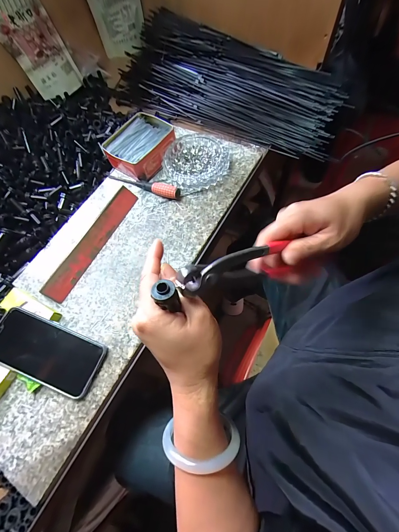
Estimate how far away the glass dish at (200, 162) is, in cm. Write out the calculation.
Edges: (162, 162), (230, 162)
Physical size across the view ~ 13.0 cm
Size in pixels = 230 - 162 = 68 px
Focal length ~ 240 px
Depth = focal length * physical size / size in pixels = 240 * 13.0 / 68 = 45.9 cm
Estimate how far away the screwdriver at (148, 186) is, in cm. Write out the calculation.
Edges: (108, 175), (180, 197)
Physical size across the view ~ 14.5 cm
Size in pixels = sqrt((180 - 108)**2 + (197 - 175)**2) = 75 px
Depth = focal length * physical size / size in pixels = 240 * 14.5 / 75 = 46.4 cm
